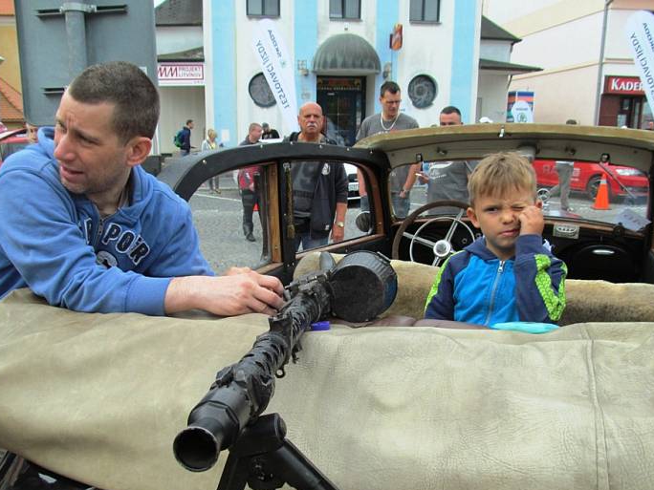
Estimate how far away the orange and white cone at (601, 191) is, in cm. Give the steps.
Opposite edges: (604, 177), (597, 209)
True size ~ 21.2 cm
Apparent size = sqrt((604 - 597)**2 + (209 - 177)**2) = 33 px
Focal length ~ 650 px
Depth = focal length * true size / apparent size = 650 * 21.2 / 33 = 417.6 cm
